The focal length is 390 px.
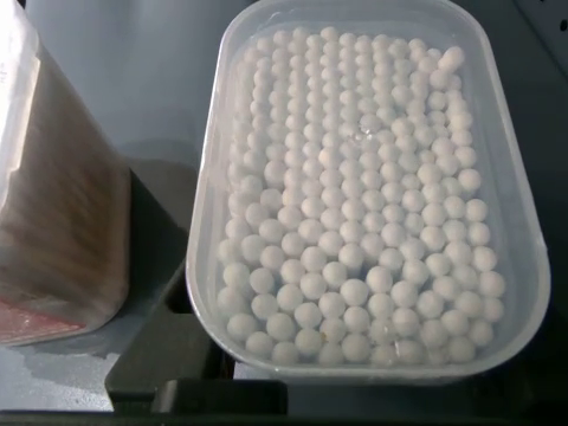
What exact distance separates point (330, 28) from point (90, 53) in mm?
182

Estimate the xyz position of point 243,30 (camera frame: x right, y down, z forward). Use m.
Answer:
(-0.010, -0.047, 0.102)

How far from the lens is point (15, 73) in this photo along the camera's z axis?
4.28 inches

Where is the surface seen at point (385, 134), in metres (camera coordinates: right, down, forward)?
(0.025, -0.019, 0.093)

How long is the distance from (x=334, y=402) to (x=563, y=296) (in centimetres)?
10.5

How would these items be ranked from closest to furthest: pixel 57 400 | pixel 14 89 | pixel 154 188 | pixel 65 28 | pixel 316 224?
1. pixel 316 224
2. pixel 14 89
3. pixel 57 400
4. pixel 154 188
5. pixel 65 28

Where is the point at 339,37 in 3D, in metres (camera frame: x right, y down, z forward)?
(0.015, -0.046, 0.102)

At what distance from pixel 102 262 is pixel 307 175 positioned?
3.79 inches

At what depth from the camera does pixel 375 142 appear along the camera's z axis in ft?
0.303

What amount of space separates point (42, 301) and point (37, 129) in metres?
0.050

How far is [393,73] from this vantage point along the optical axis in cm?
9.9

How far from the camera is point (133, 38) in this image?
0.771 feet

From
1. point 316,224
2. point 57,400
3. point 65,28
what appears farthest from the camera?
point 65,28

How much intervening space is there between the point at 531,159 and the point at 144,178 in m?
0.188

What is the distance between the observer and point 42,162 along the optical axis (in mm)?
110

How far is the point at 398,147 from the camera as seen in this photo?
91mm

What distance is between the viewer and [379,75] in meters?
0.098

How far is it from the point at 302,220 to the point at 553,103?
18.1cm

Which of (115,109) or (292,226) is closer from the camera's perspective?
(292,226)

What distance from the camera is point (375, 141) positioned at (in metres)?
0.092

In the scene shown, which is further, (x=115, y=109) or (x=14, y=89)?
(x=115, y=109)

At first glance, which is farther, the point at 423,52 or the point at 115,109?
the point at 115,109

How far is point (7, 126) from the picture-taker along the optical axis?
0.101m
